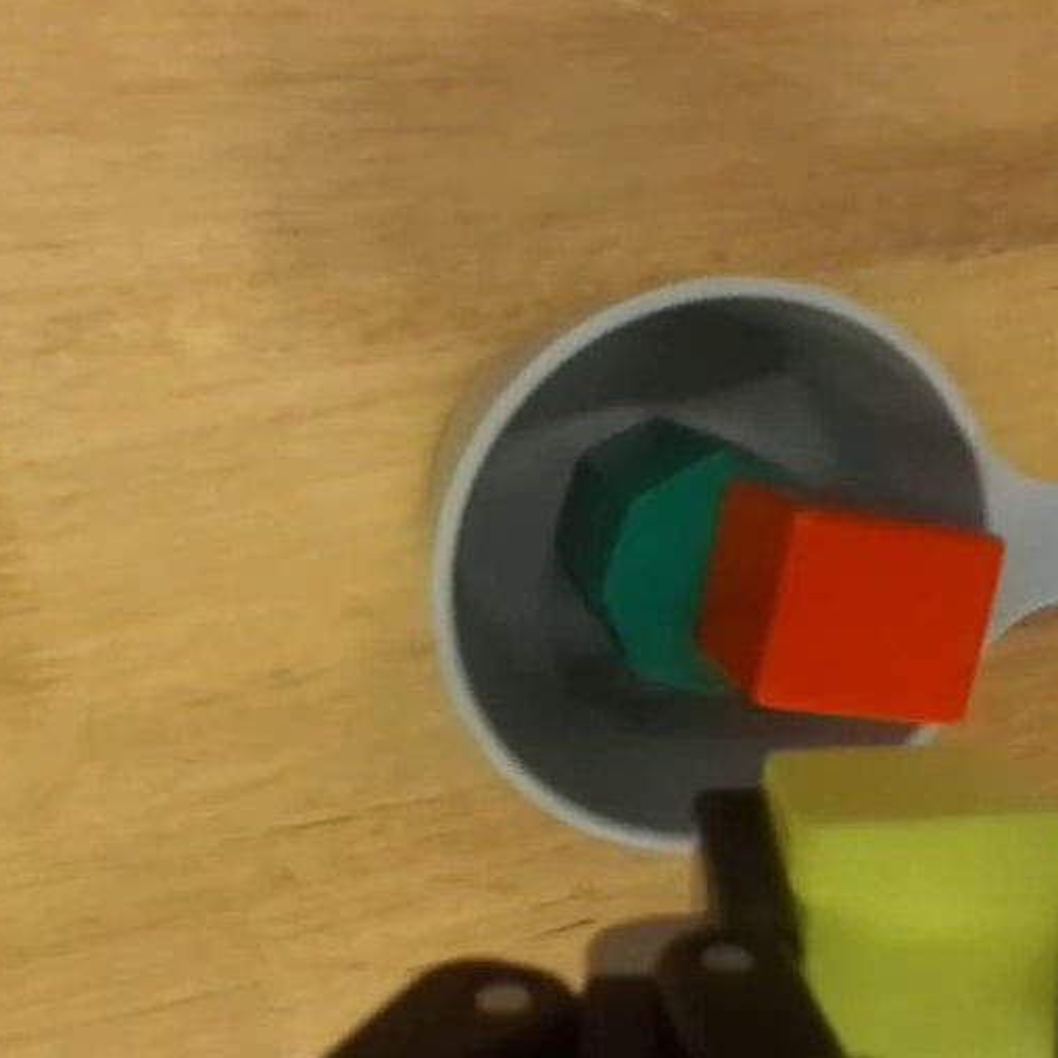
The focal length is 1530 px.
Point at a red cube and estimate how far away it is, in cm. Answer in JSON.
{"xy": [852, 591], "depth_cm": 21.4}
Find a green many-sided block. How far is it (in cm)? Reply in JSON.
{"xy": [650, 483], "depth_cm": 23.8}
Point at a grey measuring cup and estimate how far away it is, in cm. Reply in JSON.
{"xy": [741, 357], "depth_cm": 26.3}
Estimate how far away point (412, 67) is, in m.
0.25
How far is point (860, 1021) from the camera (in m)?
0.15
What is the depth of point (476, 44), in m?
0.25
